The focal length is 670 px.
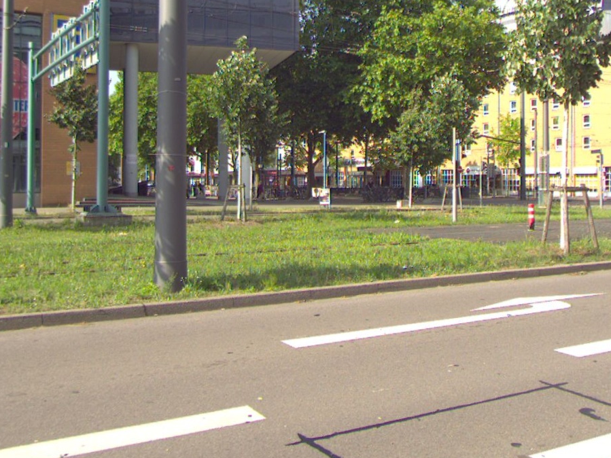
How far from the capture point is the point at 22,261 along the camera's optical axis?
11952 millimetres

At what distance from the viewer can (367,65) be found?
45197 mm

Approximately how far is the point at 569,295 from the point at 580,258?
2.83 m

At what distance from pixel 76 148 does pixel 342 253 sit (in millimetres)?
28955

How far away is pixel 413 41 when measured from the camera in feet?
143

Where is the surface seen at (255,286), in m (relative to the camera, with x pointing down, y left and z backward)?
(0.64, 0.60, -7.93)

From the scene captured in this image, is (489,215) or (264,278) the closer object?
(264,278)

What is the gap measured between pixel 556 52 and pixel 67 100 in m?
23.9

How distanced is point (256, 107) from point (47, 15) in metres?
19.7

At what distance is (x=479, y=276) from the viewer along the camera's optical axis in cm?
946

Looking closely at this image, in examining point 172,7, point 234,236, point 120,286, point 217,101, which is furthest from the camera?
point 217,101

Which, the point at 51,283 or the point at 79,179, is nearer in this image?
the point at 51,283

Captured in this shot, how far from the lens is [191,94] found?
67695 millimetres

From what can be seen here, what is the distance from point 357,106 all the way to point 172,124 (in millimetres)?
40929

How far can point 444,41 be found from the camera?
4502 centimetres

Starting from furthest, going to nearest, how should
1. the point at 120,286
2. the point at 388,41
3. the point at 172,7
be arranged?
1. the point at 388,41
2. the point at 120,286
3. the point at 172,7

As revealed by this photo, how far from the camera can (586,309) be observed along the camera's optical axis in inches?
291

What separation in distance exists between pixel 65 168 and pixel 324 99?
2344 cm

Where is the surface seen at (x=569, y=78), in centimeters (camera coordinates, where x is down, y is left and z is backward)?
(-255, -465, -1178)

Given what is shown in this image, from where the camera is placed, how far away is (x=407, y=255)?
11.2m

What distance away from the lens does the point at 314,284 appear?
800cm

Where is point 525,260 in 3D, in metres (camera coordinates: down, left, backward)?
(0.45, -3.34, -10.39)

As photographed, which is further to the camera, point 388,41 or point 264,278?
point 388,41
